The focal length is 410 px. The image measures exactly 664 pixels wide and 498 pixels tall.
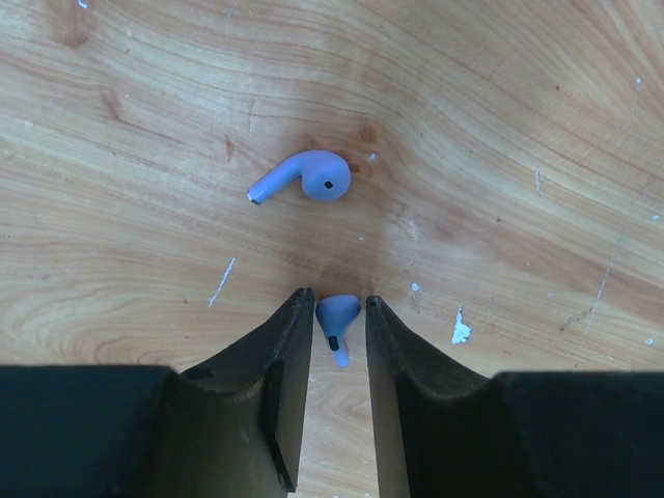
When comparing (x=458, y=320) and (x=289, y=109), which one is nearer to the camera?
(x=289, y=109)

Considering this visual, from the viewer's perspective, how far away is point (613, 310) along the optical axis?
159 mm

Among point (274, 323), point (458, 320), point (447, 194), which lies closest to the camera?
point (274, 323)

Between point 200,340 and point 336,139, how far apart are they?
0.303 feet

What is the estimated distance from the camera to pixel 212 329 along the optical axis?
0.509 ft

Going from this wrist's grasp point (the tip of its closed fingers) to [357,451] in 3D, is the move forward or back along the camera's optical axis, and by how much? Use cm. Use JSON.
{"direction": "forward", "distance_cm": 3.5}

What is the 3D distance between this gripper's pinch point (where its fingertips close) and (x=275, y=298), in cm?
2.3

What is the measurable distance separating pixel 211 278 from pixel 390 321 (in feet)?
0.228

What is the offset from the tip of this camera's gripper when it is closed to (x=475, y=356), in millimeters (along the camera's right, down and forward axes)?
(57, 24, 16)

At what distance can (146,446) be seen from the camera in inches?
1.32

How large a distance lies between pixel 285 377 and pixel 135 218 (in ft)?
0.284

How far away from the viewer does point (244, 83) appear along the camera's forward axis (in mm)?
121

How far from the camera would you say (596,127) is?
5.13 inches

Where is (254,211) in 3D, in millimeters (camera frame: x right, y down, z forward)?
(-28, -14, 137)

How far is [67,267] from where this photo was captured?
0.467ft

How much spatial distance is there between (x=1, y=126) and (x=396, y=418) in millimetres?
143

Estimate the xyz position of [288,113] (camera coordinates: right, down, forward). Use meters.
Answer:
(-0.015, -0.043, 0.125)

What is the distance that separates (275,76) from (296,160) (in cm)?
2.5

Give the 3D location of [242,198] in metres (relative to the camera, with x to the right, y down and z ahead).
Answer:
(-0.032, -0.018, 0.135)

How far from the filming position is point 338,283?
0.490 feet

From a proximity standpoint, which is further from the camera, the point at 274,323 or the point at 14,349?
the point at 14,349

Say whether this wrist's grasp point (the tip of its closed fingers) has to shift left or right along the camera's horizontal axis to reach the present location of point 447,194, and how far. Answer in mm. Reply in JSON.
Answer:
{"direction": "right", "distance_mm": 38}

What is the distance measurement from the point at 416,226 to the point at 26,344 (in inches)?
6.10

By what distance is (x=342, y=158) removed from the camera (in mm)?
131

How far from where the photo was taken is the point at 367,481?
0.193 m

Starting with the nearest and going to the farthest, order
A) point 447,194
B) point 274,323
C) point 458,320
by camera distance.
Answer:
point 274,323 < point 447,194 < point 458,320

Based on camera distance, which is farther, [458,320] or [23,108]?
[458,320]
